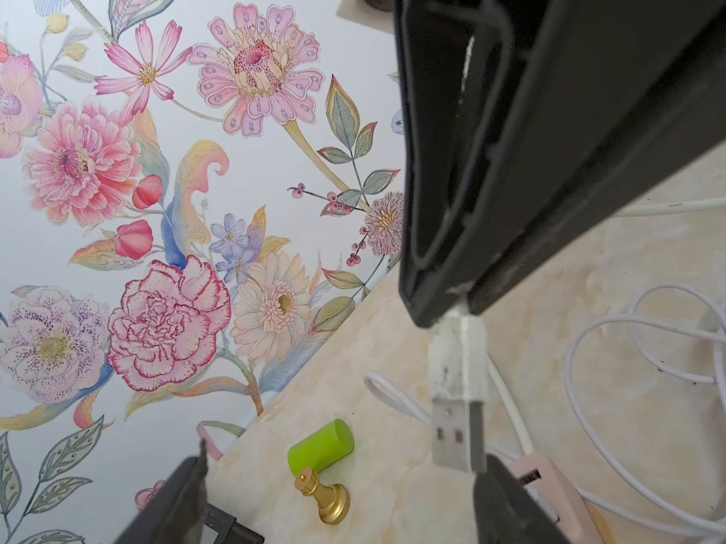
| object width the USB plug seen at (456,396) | 0.5 inches |
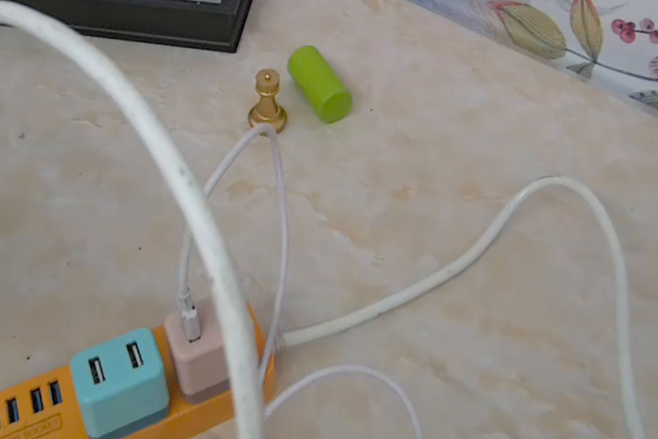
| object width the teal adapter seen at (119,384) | 1.6 inches |
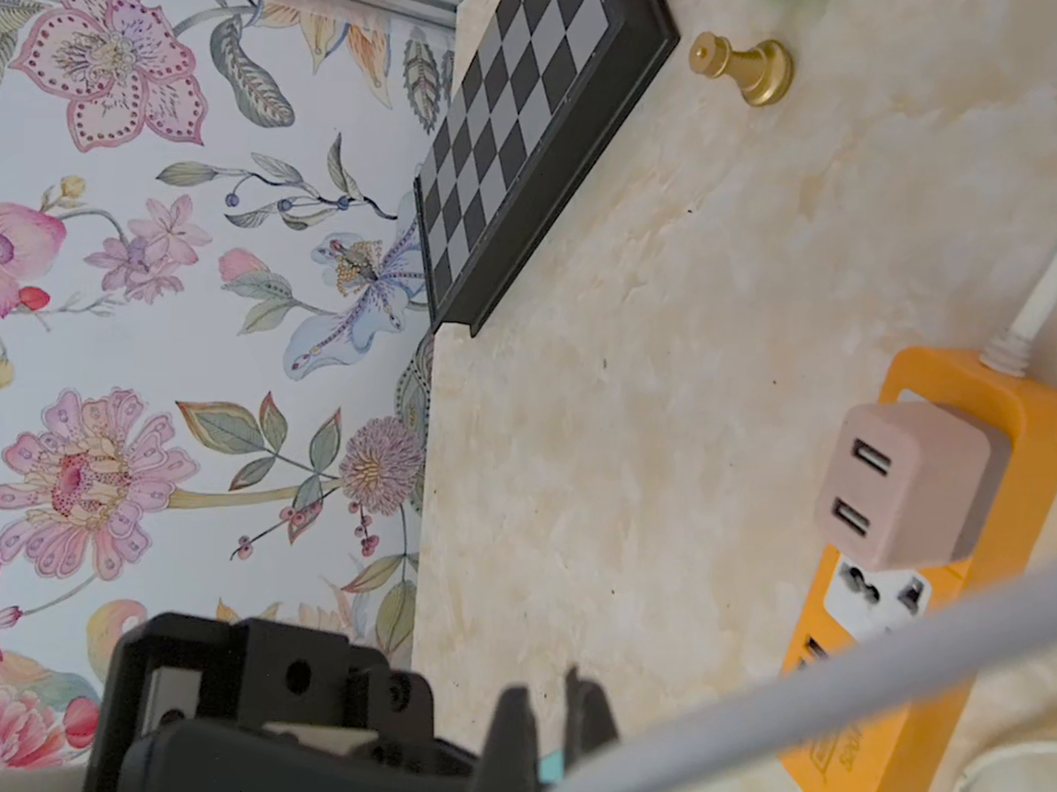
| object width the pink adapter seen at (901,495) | 2.0 inches |
